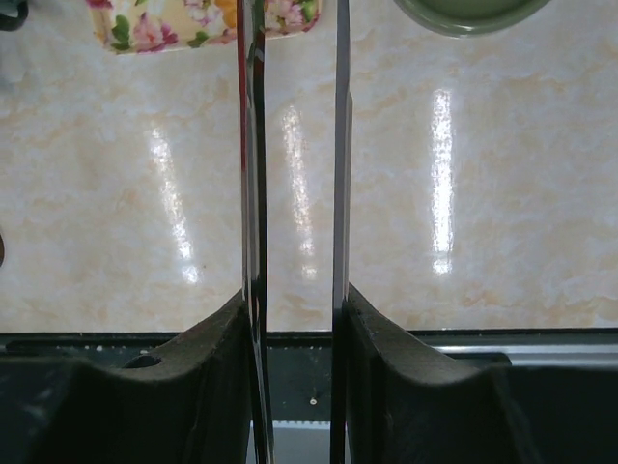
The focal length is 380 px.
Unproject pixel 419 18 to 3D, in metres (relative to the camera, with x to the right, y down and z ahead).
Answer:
(0.094, -0.183, 0.317)

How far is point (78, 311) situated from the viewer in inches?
19.13

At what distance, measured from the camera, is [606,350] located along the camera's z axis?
409 millimetres

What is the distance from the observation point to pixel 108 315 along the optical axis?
48.2cm

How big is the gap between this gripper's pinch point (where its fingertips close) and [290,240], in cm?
26.5

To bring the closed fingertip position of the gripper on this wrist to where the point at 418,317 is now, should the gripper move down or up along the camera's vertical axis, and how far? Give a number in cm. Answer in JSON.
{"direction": "down", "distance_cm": 7.3}

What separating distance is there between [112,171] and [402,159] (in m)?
0.309

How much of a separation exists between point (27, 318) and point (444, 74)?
0.584m

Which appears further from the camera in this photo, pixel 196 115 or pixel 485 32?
pixel 196 115

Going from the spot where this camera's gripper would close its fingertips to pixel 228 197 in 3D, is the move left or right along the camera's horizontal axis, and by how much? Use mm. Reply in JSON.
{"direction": "left", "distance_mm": 82}

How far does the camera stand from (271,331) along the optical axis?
0.458m

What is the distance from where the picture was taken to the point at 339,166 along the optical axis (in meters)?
0.372

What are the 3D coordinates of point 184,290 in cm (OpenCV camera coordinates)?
(-14.9, 6.6, 45.3)

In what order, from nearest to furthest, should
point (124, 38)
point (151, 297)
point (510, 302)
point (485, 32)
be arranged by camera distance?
1. point (485, 32)
2. point (124, 38)
3. point (510, 302)
4. point (151, 297)

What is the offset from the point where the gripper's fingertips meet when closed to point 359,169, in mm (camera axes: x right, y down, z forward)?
(54, -85, 228)

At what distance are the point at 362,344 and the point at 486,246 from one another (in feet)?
1.139

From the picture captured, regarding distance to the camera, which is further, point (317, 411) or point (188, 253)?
point (317, 411)

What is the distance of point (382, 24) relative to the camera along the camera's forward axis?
0.330 metres

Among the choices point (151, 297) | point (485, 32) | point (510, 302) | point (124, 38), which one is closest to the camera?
point (485, 32)

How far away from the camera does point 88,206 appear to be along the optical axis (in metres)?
0.430

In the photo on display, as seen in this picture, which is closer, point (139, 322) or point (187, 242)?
point (187, 242)

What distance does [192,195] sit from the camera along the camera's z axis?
40.9 centimetres

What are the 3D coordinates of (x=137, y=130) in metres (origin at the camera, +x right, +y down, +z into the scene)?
(-0.178, -0.109, 0.391)

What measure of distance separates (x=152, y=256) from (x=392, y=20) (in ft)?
1.157

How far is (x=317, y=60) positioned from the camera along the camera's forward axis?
1.136 ft

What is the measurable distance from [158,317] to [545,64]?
1.606 feet

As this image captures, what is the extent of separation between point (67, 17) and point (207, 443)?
441 millimetres
